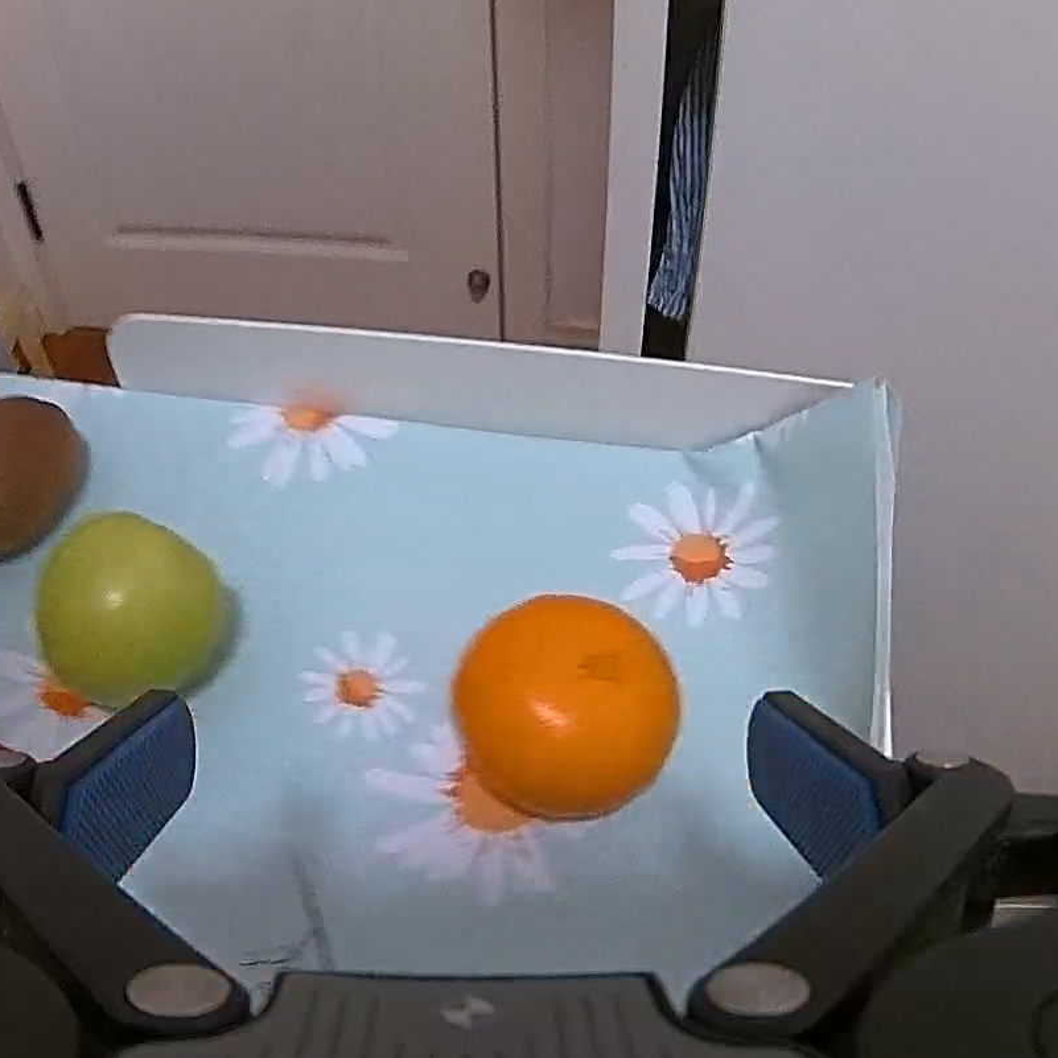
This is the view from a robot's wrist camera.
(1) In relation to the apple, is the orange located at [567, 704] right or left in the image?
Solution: Right.
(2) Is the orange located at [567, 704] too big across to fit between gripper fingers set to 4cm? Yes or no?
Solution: Yes.
